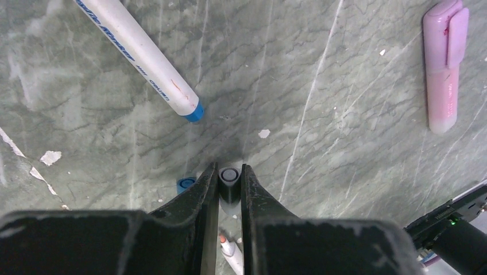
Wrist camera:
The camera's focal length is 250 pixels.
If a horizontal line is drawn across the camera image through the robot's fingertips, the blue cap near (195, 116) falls above it.
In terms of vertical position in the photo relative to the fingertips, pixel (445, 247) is further down.
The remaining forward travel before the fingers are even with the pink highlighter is 7.7cm.
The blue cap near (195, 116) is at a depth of 12.2cm.
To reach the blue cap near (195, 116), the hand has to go left.
